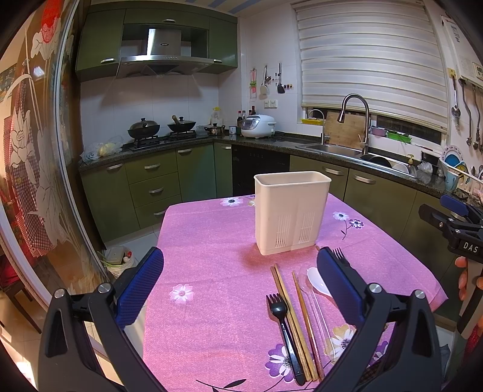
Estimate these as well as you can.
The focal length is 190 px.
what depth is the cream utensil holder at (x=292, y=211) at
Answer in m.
0.335 m

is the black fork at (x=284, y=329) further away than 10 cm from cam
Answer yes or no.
yes

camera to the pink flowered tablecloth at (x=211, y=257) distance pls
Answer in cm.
37.5 cm

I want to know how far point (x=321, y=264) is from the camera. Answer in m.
0.101 m

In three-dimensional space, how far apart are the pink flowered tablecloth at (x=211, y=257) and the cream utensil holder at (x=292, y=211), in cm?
18.9 cm

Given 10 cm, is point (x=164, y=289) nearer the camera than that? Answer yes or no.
no

